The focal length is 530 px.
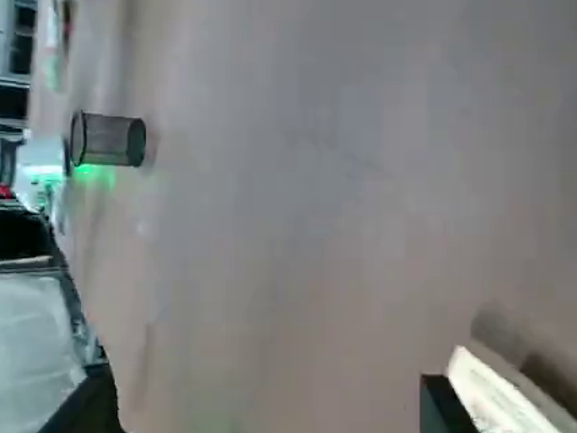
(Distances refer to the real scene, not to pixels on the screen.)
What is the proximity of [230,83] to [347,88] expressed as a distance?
0.214 m

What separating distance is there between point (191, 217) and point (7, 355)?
55.03 inches

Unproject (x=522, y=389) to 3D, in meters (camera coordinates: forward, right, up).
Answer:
(0.276, 0.124, -0.091)

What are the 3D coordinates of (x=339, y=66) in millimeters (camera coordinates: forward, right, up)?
(446, 44, 129)

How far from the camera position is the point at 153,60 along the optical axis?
825 millimetres

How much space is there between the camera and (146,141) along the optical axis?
0.839 m

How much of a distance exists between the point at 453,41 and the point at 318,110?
15.1cm

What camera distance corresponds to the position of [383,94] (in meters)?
0.404

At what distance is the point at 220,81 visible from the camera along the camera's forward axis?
0.632 meters

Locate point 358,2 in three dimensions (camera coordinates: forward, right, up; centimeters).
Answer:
(42.7, 5.9, 17.9)

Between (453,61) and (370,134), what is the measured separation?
9.0 centimetres

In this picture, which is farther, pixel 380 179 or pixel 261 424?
pixel 261 424

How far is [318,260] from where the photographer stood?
468 mm

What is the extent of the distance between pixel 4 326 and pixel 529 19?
1971 mm

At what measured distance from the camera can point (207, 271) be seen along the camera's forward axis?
650 mm

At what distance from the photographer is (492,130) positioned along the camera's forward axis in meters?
0.323

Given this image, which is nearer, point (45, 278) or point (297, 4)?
point (297, 4)

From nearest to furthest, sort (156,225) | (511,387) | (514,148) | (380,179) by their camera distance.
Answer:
(511,387)
(514,148)
(380,179)
(156,225)

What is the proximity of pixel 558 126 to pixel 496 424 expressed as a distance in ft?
0.547

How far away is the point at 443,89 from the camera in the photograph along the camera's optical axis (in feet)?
1.166

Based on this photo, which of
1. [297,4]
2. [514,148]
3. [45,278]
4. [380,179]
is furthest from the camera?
[45,278]

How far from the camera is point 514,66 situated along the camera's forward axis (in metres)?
0.311

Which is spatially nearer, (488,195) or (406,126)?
(488,195)
